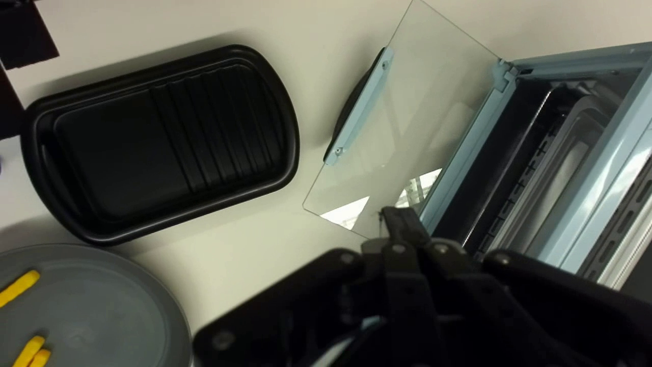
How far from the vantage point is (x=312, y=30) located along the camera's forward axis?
399 millimetres

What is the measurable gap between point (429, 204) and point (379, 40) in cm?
19.3

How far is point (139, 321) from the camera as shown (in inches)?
16.63

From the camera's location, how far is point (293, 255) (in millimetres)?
452

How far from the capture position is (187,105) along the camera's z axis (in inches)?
15.28

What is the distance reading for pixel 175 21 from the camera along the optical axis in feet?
1.223

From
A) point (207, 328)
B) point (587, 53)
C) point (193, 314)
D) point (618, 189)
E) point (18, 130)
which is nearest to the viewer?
point (207, 328)

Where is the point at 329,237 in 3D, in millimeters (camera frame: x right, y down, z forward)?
(2, 63, 456)

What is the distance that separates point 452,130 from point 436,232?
126 mm

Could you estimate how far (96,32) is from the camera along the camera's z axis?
361 mm

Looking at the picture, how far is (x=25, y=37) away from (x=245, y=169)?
236mm

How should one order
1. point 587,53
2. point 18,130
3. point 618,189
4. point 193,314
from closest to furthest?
point 618,189, point 587,53, point 18,130, point 193,314

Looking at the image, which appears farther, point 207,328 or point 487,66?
point 487,66

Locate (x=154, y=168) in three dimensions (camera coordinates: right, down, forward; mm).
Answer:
(-184, -17, 395)

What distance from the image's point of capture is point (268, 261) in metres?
0.447

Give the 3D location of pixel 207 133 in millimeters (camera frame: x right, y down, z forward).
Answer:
(-129, -56, 400)

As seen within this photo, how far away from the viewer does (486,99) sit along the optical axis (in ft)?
1.370

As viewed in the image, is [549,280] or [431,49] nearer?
[549,280]

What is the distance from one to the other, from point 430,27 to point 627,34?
272 mm

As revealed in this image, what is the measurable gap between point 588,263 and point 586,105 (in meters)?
0.150

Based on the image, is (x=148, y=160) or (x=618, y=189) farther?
(x=148, y=160)

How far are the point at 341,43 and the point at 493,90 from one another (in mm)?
177

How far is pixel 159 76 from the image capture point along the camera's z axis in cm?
35.8
